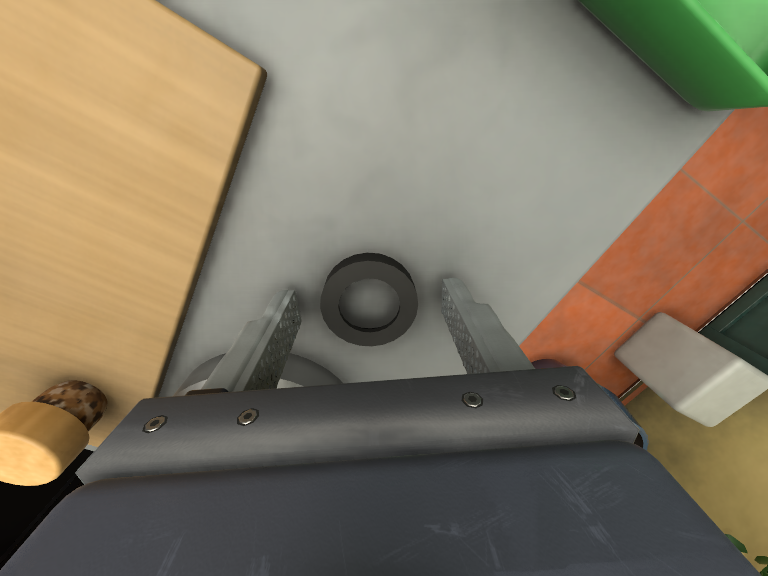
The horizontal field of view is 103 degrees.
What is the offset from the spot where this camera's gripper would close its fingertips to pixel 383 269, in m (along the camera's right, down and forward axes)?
(0.007, -0.016, -0.014)

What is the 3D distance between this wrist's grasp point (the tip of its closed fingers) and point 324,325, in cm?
3.4

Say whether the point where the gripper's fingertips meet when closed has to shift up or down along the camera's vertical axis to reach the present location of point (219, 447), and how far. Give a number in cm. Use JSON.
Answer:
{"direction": "down", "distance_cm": 2.5}

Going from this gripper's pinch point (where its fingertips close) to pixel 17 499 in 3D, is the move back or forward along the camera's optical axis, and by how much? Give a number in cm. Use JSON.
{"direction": "forward", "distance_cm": 32.9}

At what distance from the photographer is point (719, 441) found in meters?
0.991

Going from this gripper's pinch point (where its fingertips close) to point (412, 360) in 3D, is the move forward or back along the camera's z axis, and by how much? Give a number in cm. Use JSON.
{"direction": "forward", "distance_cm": 2.7}

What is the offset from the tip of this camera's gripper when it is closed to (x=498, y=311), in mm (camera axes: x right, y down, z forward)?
(74, 7, 14)

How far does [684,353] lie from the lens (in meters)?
0.942

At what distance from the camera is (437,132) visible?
13.5cm

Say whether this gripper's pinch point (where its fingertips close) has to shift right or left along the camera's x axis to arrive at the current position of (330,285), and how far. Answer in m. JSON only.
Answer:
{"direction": "left", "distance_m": 0.019}

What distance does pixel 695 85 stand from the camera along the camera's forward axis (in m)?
0.118

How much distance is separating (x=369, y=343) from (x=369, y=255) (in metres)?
0.049

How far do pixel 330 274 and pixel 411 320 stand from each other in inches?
1.94

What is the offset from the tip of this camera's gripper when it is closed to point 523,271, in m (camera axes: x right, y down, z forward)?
(0.084, -0.016, 0.003)

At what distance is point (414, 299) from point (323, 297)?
4.7 cm

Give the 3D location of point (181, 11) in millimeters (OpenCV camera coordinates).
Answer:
(-76, -103, 114)

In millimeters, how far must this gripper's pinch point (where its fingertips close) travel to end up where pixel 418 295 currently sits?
28

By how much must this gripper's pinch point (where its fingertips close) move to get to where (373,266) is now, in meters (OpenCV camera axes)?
(0.002, -0.017, -0.015)

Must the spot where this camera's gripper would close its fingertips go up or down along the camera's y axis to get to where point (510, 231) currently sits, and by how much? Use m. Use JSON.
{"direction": "up", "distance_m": 0.036}

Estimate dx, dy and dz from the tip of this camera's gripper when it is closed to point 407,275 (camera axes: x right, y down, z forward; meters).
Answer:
(0.019, -0.013, -0.008)
